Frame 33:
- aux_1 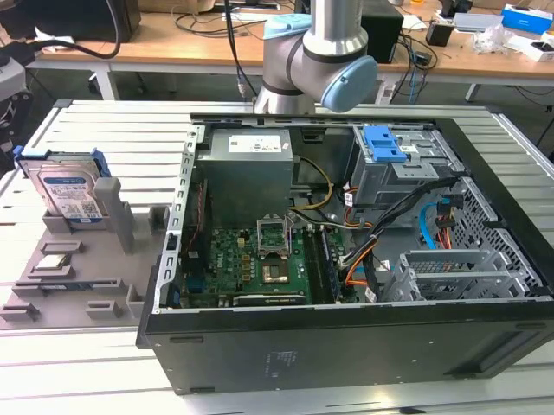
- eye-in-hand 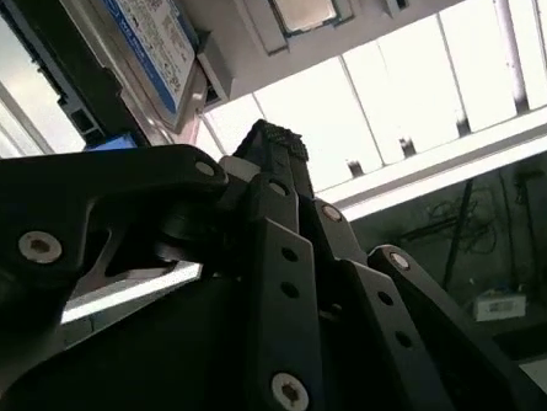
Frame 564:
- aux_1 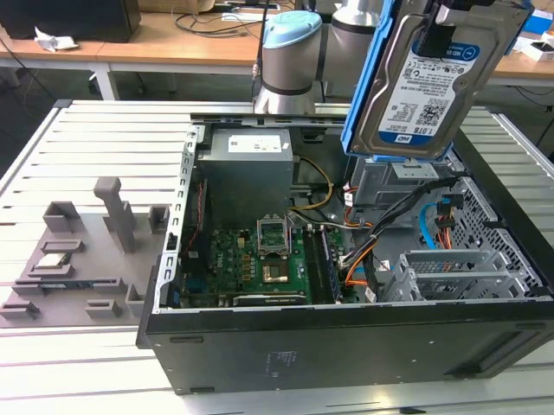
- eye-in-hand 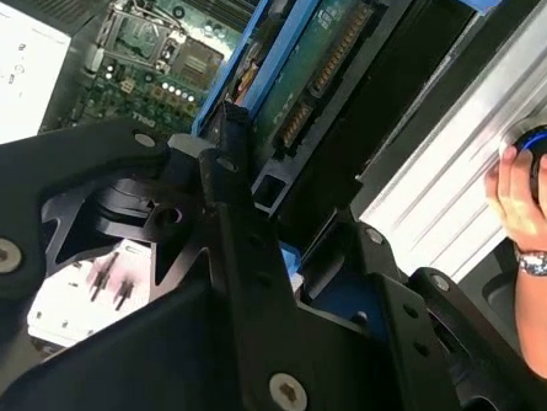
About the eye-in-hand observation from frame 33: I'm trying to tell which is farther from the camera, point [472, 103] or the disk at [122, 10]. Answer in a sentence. Looking at point [472, 103] and the disk at [122, 10], the one further back is point [472, 103].
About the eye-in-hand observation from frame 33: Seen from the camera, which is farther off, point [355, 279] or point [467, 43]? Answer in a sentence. Between point [355, 279] and point [467, 43], the greater distance from the camera belongs to point [467, 43].
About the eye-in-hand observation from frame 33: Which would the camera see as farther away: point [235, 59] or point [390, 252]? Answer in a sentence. For point [235, 59] versus point [390, 252], the deeper object is point [235, 59].
